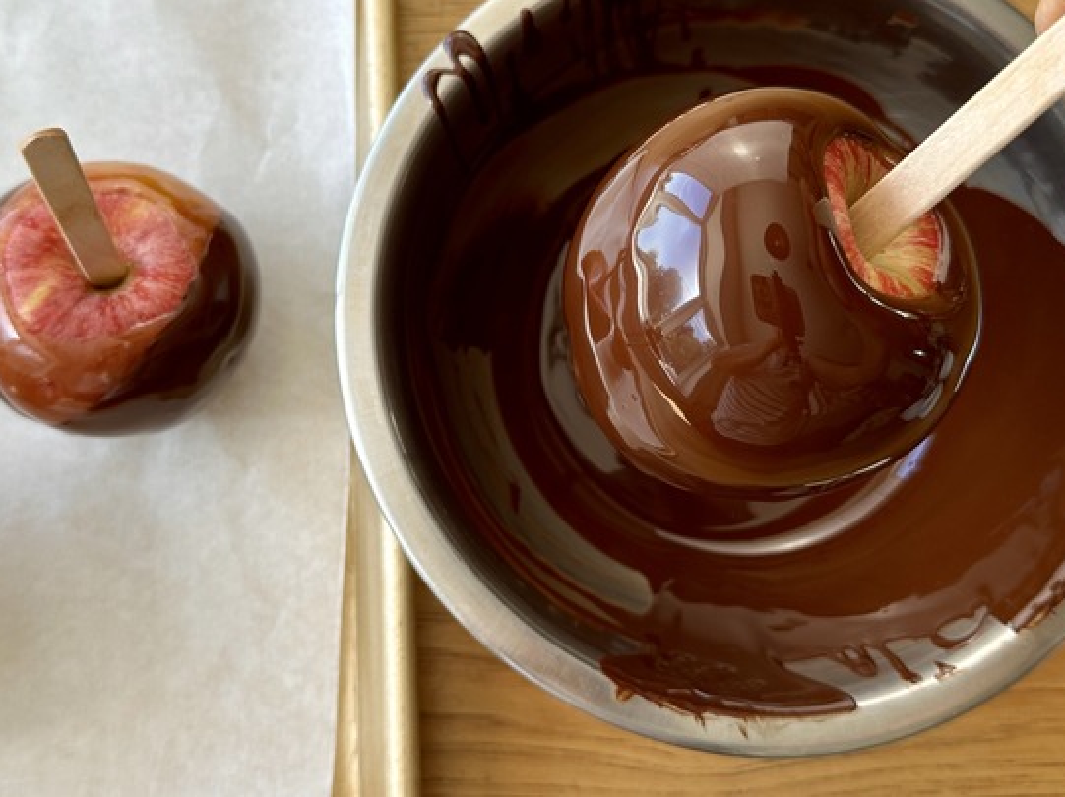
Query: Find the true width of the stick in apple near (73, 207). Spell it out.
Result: One centimetre
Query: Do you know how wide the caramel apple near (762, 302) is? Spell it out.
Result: Eight centimetres
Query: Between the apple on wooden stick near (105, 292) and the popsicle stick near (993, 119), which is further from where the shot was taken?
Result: The apple on wooden stick
